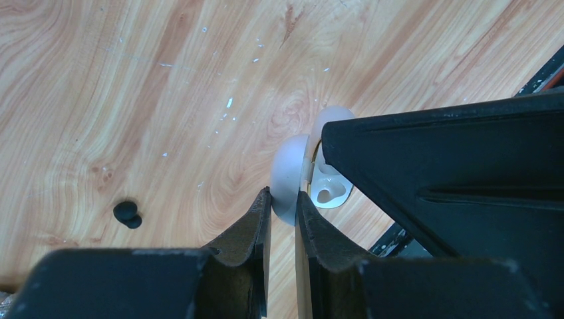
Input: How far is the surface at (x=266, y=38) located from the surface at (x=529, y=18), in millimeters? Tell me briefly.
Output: It comes to 207 millimetres.
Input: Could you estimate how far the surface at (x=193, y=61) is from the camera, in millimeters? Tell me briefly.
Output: Somewhere near 206 millimetres.
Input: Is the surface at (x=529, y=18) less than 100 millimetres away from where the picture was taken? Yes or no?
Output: no
